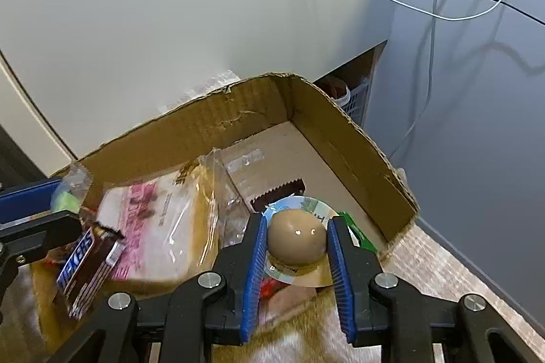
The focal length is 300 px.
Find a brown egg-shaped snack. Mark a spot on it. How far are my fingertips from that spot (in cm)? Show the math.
Where the fingertips would meet: at (295, 231), depth ≈ 12.9 cm
Brown egg-shaped snack: at (297, 232), depth ≈ 11.7 cm
Ahead = object depth − fingertip depth = 11.7 − 12.9 = -1.2 cm
Right of the fingertips ≈ 0.1 cm
Down from the fingertips ≈ -0.3 cm
Distance = √(ahead² + right² + down²) = √((-1.2)² + 0.1² + (-0.3)²) = 1.2 cm
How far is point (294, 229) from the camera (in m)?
0.118
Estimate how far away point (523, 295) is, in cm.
61.0
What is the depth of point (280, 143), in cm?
27.2
